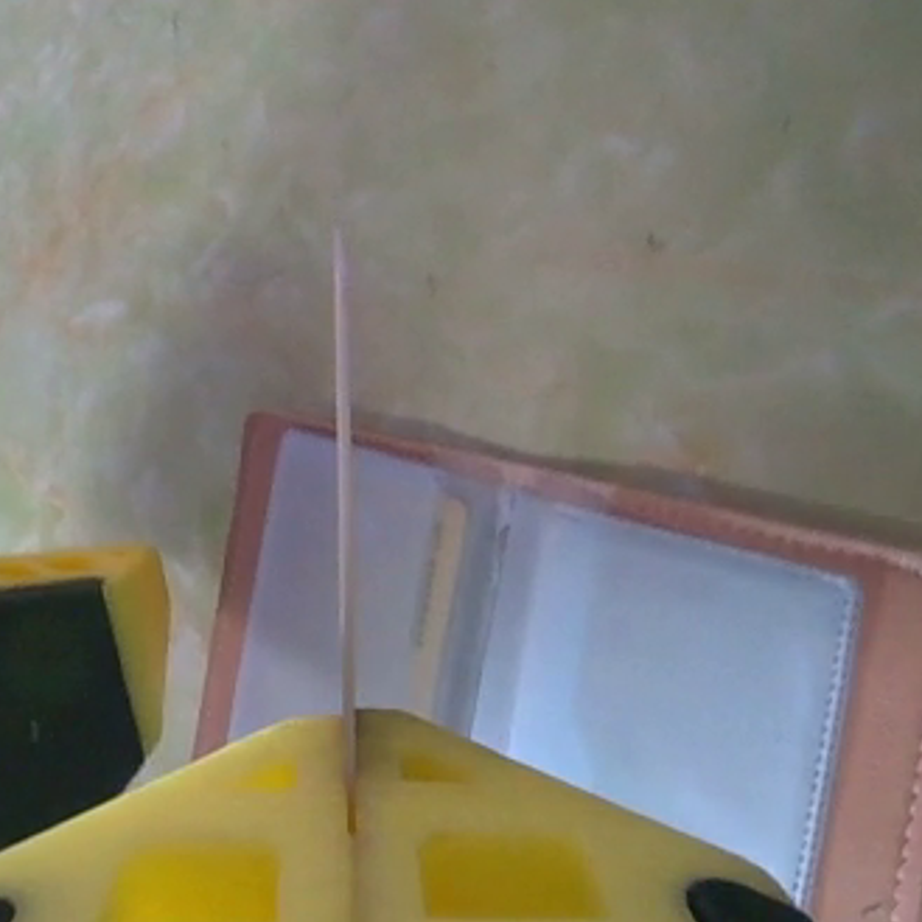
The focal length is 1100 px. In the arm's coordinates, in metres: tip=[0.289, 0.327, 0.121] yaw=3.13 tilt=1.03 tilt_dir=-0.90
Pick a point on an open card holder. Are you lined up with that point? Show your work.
Open card holder: pixel (657, 648)
Where the gripper would land if lowered straight down: (857, 712)
Gap right in the image ≈ -0.030 m
Gap up in the image ≈ 0.010 m
Image right, in the arm's axes = (cos(yaw), sin(yaw)) = (cos(3.13), sin(3.13)) = (-1.000, 0.012)
Image up, in the arm's axes = (-sin(yaw), cos(yaw)) = (-0.012, -1.000)
Move = gap right × image right + gap up × image up = -0.030 × (-1.000, 0.012) + 0.010 × (-0.012, -1.000) = (0.030, -0.010) m
Goal = tip + move = (0.289, 0.327) + (0.030, -0.010) = (0.319, 0.317) m
Distance to move = √(0.030² + (-0.010)²) = 0.032 m
Lined up (within 0.02 m)? 0.032 ≥ 0.02, so no
